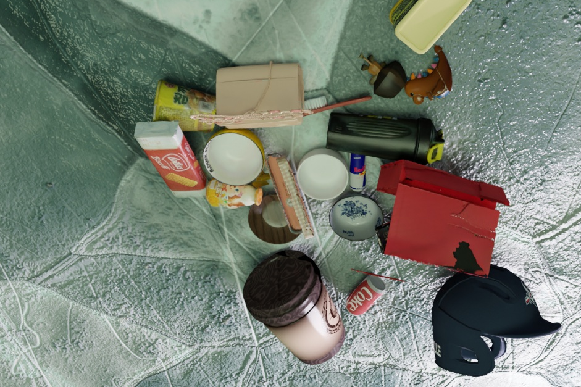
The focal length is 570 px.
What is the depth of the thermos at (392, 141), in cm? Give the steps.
Edges: (327, 131), (443, 142)
Physical size parallel to the image plane ≈ 22.3 cm
Size in pixels = sqrt((443 - 327)^2 + (142 - 131)^2) = 117 px
Depth = focal length * physical size / size in pixels = 570 * 22.3 / 117 = 108.6 cm
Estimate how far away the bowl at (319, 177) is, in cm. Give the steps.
Edges: (322, 147), (322, 200)
Physical size parallel to the image plane ≈ 10.7 cm
Size in pixels = 200 - 147 = 53 px
Depth = focal length * physical size / size in pixels = 570 * 10.7 / 53 = 115.1 cm
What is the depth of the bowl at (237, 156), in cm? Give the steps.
Edges: (202, 156), (264, 156)
Physical size parallel to the image plane ≈ 12.2 cm
Size in pixels = 264 - 202 = 62 px
Depth = focal length * physical size / size in pixels = 570 * 12.2 / 62 = 112.2 cm
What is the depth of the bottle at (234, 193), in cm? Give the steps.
Edges: (205, 191), (261, 200)
Physical size parallel to the image plane ≈ 11.6 cm
Size in pixels = sqrt((261 - 205)^2 + (200 - 191)^2) = 57 px
Depth = focal length * physical size / size in pixels = 570 * 11.6 / 57 = 116.0 cm
